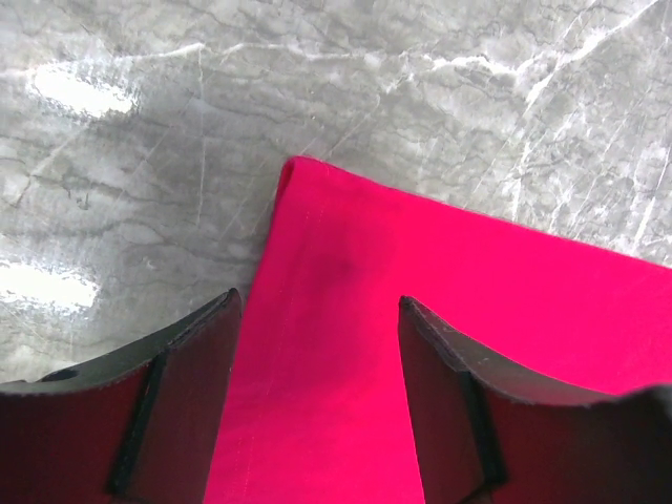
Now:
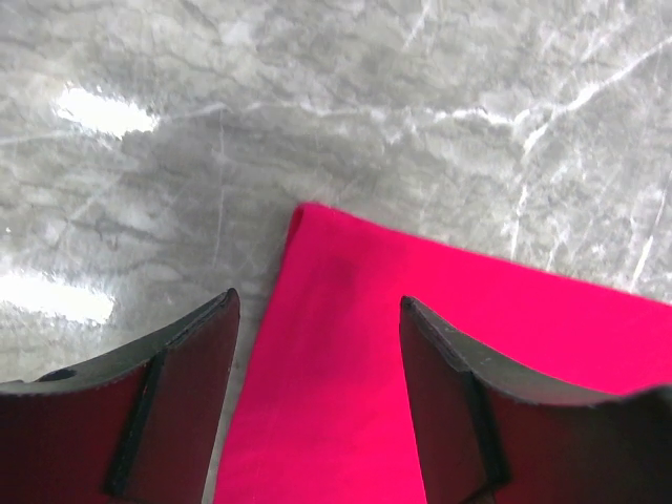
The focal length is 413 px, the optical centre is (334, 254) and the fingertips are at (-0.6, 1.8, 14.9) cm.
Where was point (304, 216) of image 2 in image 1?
[295, 173]
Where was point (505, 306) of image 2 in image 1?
[506, 270]
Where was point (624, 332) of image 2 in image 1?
[625, 297]
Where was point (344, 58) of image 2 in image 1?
out of view
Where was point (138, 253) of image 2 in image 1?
[112, 212]
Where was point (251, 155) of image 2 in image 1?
[235, 103]
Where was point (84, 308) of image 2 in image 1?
[55, 275]
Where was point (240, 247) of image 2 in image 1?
[226, 206]
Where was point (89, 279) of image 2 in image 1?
[58, 242]
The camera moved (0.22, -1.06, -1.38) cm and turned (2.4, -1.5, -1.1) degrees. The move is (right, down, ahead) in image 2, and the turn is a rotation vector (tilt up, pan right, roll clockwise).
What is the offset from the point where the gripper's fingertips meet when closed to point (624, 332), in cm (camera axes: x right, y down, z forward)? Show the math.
Same point in image 1: (625, 297)
Lens distortion: small
Corrected for the turn = (625, 297) rotated by (-2.4, 1.5, 1.1) degrees = (642, 321)
Shift in x = 642 − 624 = 18 px
Pixels from centre = 642 − 334 = 308 px
Depth = (focal length × move right − pixels from centre × move ahead) / shift = (413 × 0.22 − 308 × (-1.38)) / 18 = (90.86 − (-425.04)) / 18 = 515.9 / 18 = 28.7 cm
Right of the camera ≈ 20.5 cm
Down from the camera ≈ 5.5 cm
Offset = (right, down, depth) − fingertips = (20.5, 5.5, 28.7) − (-0.6, 1.8, 14.9) = (21.1, 3.7, 13.8) cm
Would the fingertips close on that exact spot? no
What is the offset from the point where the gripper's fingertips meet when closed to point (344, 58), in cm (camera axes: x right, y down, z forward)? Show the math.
Same point in image 1: out of view, so can't triangulate
Estimated depth ≈ 18.5 cm
Right of the camera = (x − centre x) × depth / focal length = (344 − 334) × 18.5 / 413 = 0.4 cm
Down from the camera = (y − centre y) × depth / focal length = (58 − 254) × 18.5 / 413 = -8.8 cm
Offset = (right, down, depth) − fingertips = (0.4, -8.8, 18.5) − (-0.6, 1.8, 14.9) = (1.0, -10.6, 3.6) cm
Would the fingertips close on that exact spot? no
